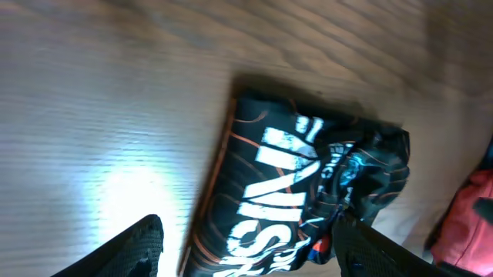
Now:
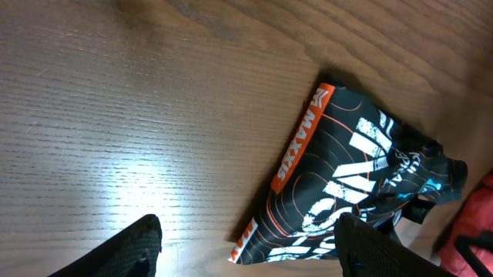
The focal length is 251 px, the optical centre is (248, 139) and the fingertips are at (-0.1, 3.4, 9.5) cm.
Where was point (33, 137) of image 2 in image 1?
[10, 154]
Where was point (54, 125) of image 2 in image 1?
[32, 140]
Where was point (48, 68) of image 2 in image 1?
[24, 84]
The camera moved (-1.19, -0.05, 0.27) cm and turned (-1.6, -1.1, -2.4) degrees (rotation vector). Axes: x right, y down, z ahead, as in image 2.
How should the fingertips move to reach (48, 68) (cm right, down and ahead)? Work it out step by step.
In image 1: (24, 84)
Lens distortion: small, but the shift is too small to rely on once the turn is undone
Depth ≈ 14.5 cm
Right of the camera = (x - centre x) * depth / focal length = (48 - 248) * 14.5 / 251 = -11.6 cm
Down from the camera = (y - centre y) * depth / focal length = (68 - 139) * 14.5 / 251 = -4.1 cm
Offset = (right, down, depth) - fingertips = (-11.6, -4.1, 14.5) - (-0.1, 3.4, 9.5) = (-11.5, -7.5, 5.0) cm
If I closed now, would that point be between the fingertips? no
